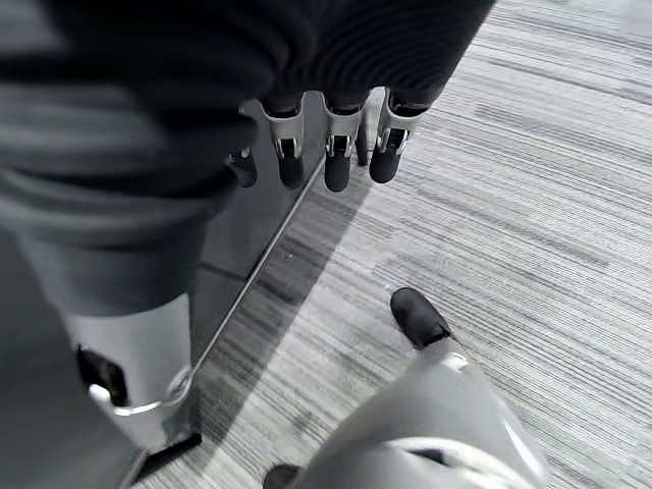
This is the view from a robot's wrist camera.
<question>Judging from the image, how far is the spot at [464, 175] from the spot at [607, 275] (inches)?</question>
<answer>10.8 in</answer>
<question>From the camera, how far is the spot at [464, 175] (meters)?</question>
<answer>0.601 m</answer>
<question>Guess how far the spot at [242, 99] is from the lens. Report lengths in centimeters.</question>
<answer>5.9 cm</answer>
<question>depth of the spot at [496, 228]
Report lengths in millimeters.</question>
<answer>559 mm</answer>
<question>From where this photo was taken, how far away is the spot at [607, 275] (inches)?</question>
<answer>19.7 in</answer>
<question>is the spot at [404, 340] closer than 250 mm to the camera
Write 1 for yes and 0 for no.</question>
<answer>0</answer>
